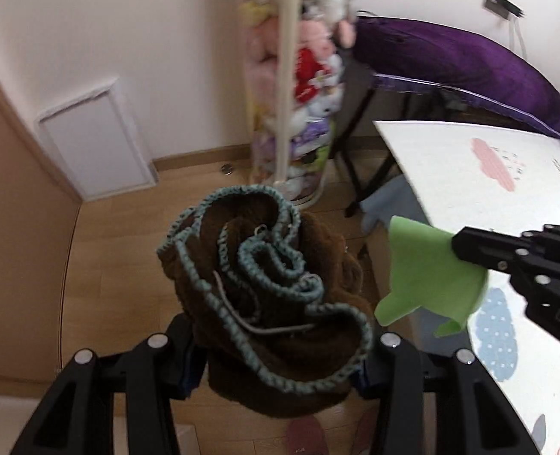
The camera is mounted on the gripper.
> Depth estimate for the crumpled brown cloth located at (273, 290), please. In centimetres, please.
Roughly 6.6 cm
> I need the actual distance from the spot at pixel (374, 227) to the spot at pixel (423, 236), not the on-screen one. In centimetres, please.
Roughly 53.8 cm
> How far into the scene is the spot at pixel (302, 114), counting from the camera? In centimetres, please.
Roughly 60.8 cm
> Estimate how far the crumpled brown cloth located at (273, 290) lies from the spot at pixel (299, 336) in the physical scene. In centimetres, please.
Roughly 1.7 cm
